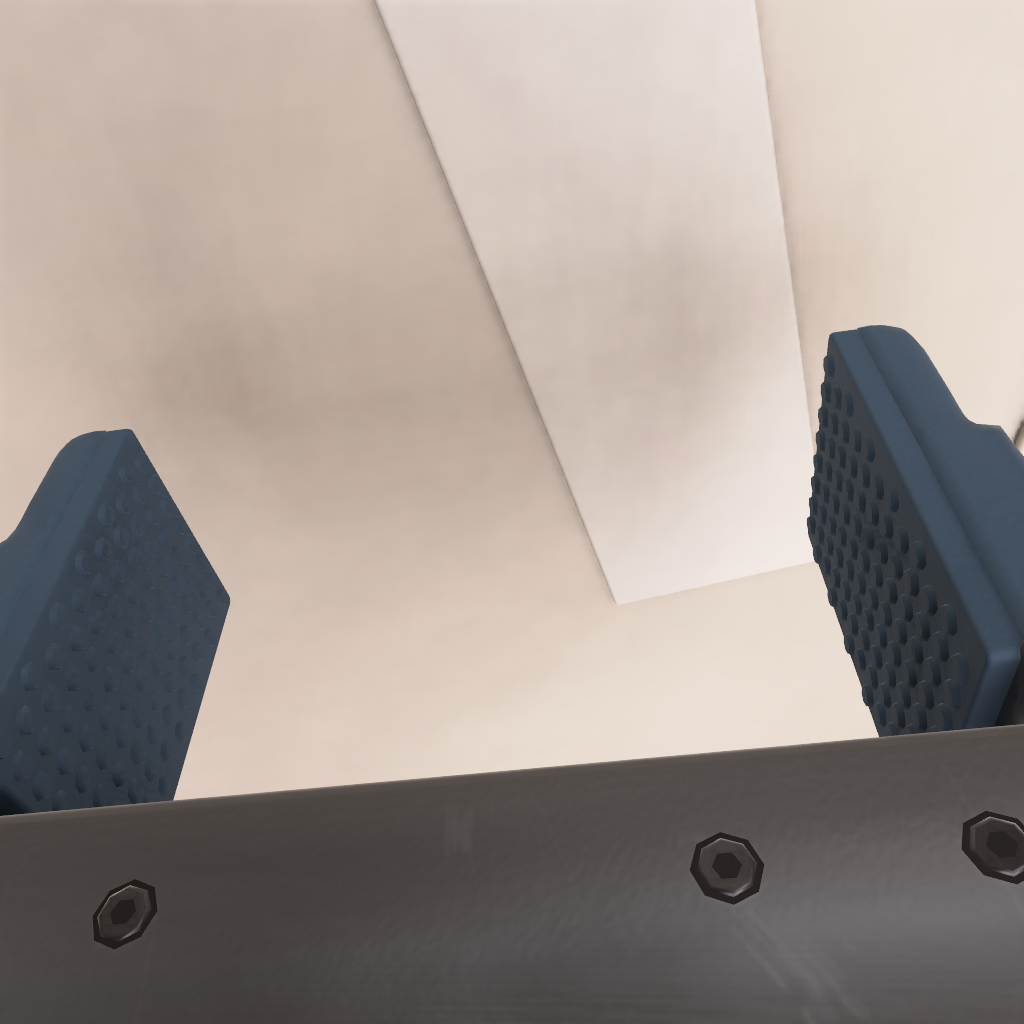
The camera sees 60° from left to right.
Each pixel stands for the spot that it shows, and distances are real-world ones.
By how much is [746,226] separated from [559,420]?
4.9 cm

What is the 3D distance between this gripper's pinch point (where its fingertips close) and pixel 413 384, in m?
0.04

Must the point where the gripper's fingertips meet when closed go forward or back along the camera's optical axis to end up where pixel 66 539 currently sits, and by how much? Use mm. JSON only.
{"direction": "back", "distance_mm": 24}

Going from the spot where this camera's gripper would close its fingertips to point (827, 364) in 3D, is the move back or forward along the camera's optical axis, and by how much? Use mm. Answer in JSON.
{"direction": "back", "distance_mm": 18}

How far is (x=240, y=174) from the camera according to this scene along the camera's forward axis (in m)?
0.14

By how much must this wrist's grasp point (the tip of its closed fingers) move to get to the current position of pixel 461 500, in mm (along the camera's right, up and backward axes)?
(-8, -2, -58)

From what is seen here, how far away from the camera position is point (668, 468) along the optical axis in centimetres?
18.1

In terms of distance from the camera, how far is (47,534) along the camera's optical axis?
108 mm

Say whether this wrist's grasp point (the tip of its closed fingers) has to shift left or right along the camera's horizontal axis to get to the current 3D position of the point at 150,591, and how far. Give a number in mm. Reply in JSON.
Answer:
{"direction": "left", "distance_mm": 47}

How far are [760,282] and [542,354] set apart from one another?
4.0cm

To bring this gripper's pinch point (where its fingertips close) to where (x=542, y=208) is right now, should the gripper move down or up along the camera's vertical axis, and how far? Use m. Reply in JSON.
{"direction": "up", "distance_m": 0.044}

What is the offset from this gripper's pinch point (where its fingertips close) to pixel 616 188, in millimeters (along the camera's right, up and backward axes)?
(20, 47, -8)

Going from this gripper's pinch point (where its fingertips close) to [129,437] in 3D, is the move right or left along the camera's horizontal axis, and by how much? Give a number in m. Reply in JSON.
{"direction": "left", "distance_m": 0.050}

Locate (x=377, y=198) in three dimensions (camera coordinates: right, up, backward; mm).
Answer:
(-22, 51, -142)

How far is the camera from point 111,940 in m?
0.06

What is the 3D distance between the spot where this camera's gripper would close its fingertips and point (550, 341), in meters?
0.04

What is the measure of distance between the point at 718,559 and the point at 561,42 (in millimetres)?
115

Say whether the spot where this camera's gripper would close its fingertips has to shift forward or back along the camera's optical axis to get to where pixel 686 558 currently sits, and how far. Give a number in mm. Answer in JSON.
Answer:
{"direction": "forward", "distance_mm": 68}

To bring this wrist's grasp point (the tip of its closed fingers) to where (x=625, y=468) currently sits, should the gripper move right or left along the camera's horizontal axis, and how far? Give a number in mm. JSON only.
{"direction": "right", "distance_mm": 27}

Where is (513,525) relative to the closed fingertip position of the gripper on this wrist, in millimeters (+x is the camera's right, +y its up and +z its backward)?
(4, -7, -63)
